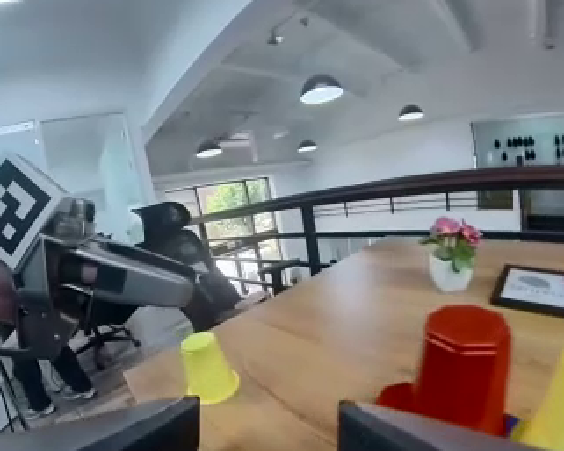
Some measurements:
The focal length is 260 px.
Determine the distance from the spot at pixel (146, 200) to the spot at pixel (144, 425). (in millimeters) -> About 3119 mm
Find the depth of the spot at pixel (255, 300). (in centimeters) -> About 120.3 cm
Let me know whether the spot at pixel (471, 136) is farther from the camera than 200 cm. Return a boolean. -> True
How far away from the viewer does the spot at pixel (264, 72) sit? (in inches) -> About 177.7 in
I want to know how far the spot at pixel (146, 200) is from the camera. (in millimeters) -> About 2789 mm
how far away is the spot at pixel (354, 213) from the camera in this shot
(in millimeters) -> About 6886 mm
